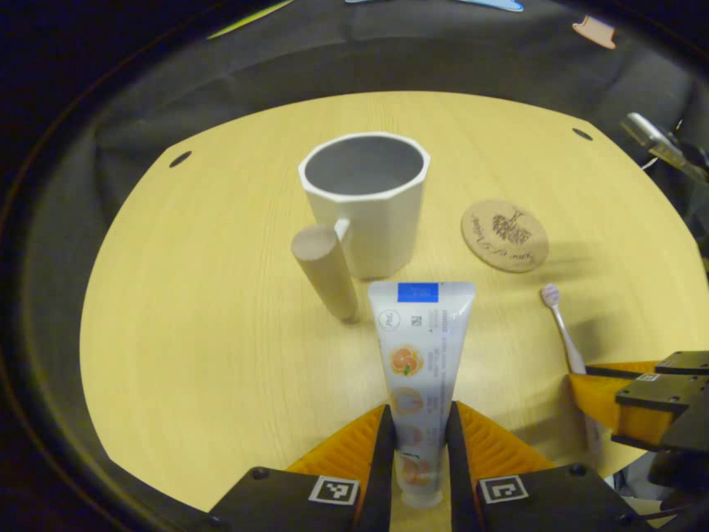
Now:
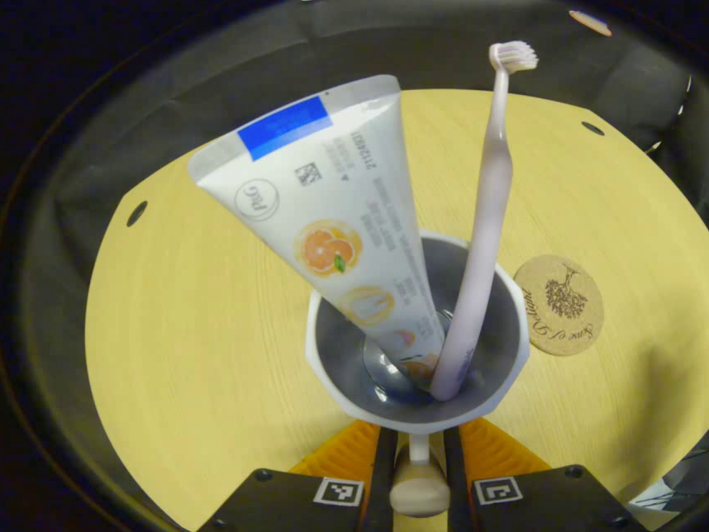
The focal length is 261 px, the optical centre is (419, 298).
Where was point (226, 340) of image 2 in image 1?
[239, 231]
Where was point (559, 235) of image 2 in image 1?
[517, 190]
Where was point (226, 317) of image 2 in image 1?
[246, 217]
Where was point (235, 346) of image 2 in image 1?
[245, 234]
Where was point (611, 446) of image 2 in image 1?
[548, 379]
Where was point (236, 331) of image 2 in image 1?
[250, 225]
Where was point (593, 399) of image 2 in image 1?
[526, 317]
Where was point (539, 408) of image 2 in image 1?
hidden
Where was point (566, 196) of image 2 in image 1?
[537, 169]
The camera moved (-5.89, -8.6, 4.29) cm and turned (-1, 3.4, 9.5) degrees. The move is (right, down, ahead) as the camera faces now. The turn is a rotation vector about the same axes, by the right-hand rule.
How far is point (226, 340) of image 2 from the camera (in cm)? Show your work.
Match in image 1: (239, 231)
Lens distortion: too large to triangulate
Depth ≈ 15.8 cm
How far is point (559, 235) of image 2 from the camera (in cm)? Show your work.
Match in image 1: (517, 190)
Lens distortion: too large to triangulate
Depth ≈ 20.8 cm
